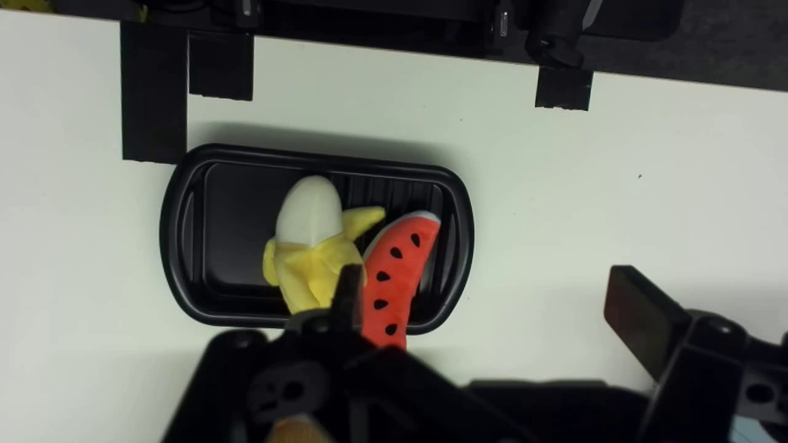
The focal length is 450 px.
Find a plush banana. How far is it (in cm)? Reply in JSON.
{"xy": [310, 248], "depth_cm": 34.8}
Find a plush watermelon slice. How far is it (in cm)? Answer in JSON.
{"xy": [398, 251], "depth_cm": 36.5}
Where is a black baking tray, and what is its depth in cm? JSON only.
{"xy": [231, 182], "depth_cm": 37.8}
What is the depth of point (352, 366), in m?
0.093
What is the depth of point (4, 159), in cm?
35.7
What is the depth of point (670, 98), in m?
0.406
